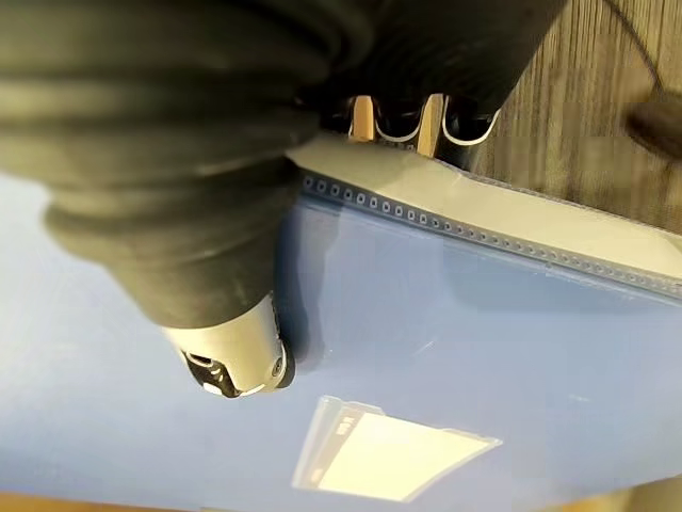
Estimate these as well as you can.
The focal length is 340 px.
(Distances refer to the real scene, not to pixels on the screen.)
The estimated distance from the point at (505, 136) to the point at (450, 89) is 23.1 inches.
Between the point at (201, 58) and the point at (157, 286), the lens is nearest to the point at (201, 58).
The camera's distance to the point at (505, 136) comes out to 21.9 inches.
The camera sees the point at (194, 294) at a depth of 2.5 inches.
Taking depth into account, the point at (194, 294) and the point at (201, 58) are 1.6 inches apart.
